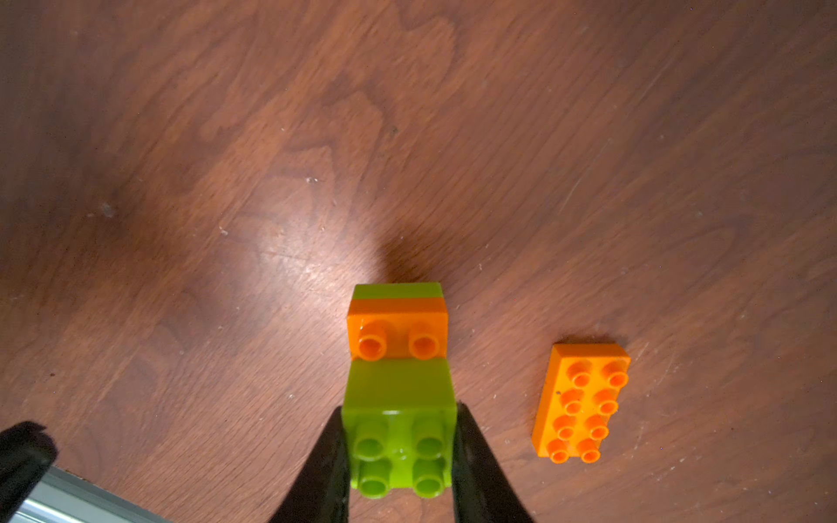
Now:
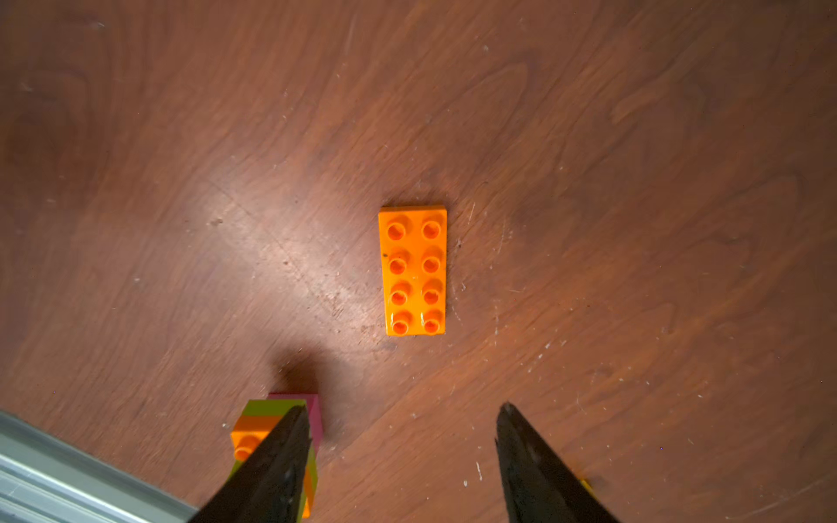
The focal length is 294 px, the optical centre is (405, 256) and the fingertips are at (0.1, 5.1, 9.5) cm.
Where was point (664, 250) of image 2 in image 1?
[821, 385]
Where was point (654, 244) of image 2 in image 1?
[813, 380]
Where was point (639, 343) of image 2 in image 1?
[772, 459]
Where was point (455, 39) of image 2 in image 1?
[671, 205]
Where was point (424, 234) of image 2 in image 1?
[610, 382]
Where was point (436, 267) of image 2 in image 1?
[612, 408]
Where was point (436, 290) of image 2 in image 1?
[605, 427]
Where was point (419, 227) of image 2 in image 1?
[605, 375]
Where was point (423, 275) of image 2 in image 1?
[596, 415]
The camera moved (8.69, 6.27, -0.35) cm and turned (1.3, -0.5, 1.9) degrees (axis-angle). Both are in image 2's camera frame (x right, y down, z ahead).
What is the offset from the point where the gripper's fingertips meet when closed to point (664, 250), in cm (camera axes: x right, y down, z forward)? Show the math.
Match in image 1: (821, 385)
Lens distortion: small
With the camera's turn undone = (821, 385) rotated by (-1.3, 0.5, -1.9) degrees = (837, 380)
Shift in x = 837 − 664 = 173 px
Pixels from centre = 837 − 405 = 432 px
Depth = (focal length × move right − pixels from centre × move ahead) / shift = (294 × 8.69 − 432 × (-0.35)) / 173 = (2554.86 − (-151.2)) / 173 = 2706.06 / 173 = 15.6 cm
Right of the camera = (x − centre x) × depth / focal length = (664 − 405) × 15.6 / 294 = 13.7 cm
Down from the camera = (y − centre y) × depth / focal length = (250 − 256) × 15.6 / 294 = -0.3 cm
From the fingertips = (right, down, depth) − fingertips = (13.7, -0.3, 15.6) − (0.1, 5.1, 9.5) = (13.6, -5.4, 6.1) cm
Between the fingers? no
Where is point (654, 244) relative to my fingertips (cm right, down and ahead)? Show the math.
Match in image 1: (813, 380)
Lens distortion: small
With the camera's turn undone = (813, 380) rotated by (-1.3, 0.5, -1.9) degrees = (829, 376)
Shift in x = 829 − 654 = 175 px
Pixels from centre = 829 − 405 = 424 px
Depth = (focal length × move right − pixels from centre × move ahead) / shift = (294 × 8.69 − 424 × (-0.35)) / 175 = (2554.86 − (-148.4)) / 175 = 2703.26 / 175 = 15.4 cm
Right of the camera ≈ 13.2 cm
Down from the camera ≈ -0.6 cm
From the fingertips = (right, down, depth) − fingertips = (13.2, -0.6, 15.4) − (0.1, 5.1, 9.5) = (13.1, -5.7, 5.9) cm
Between the fingers? no
